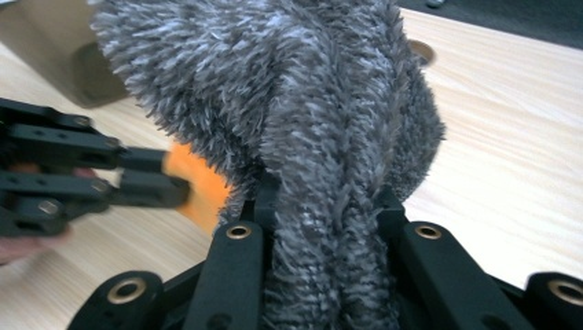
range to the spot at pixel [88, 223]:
0.25 meters
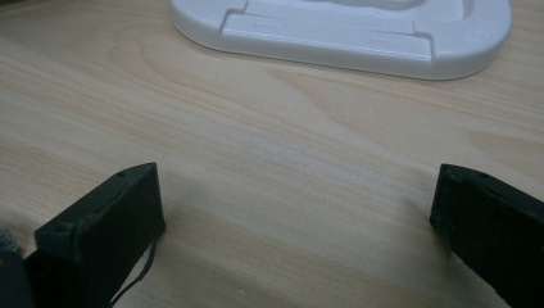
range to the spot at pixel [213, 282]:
0.09 meters
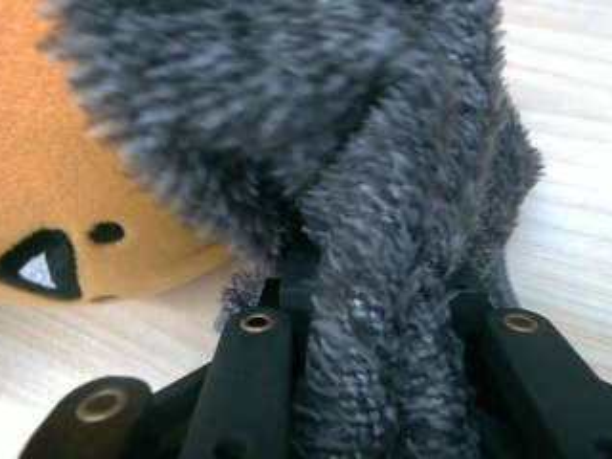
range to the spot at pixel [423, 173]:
0.07 meters
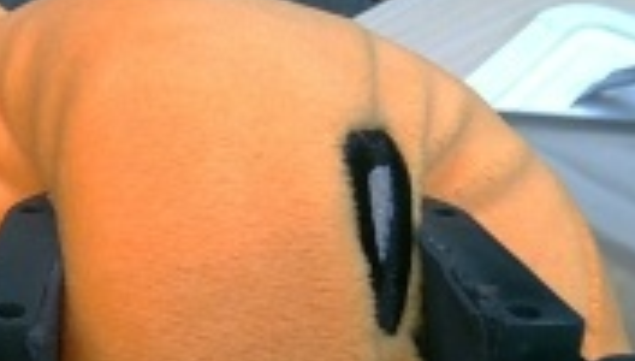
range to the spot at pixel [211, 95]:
0.09 meters
